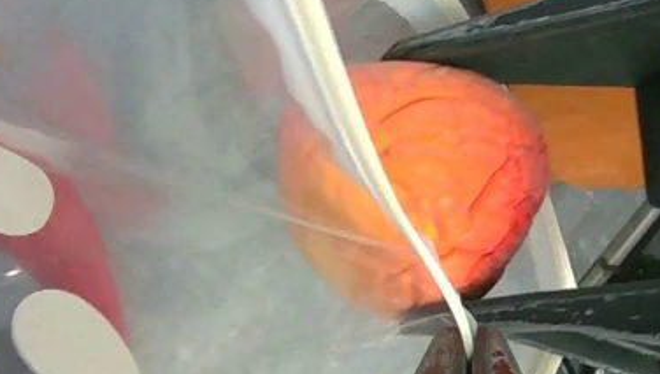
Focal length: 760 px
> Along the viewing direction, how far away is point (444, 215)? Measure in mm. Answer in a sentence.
From the lens, point (444, 215) is about 161 millimetres away.
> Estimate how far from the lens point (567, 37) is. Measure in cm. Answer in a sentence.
Seen from the camera, point (567, 37) lies at a depth of 17.1 centimetres.
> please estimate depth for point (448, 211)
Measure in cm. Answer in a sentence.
Point (448, 211) has a depth from the camera of 16.1 centimetres.
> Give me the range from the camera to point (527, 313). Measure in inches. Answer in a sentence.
In this image, the depth of point (527, 313) is roughly 6.4 inches.
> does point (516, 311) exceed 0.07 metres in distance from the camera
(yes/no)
Yes
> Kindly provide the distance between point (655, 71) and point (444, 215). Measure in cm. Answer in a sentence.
The direct distance between point (655, 71) and point (444, 215) works out to 8.3 centimetres.
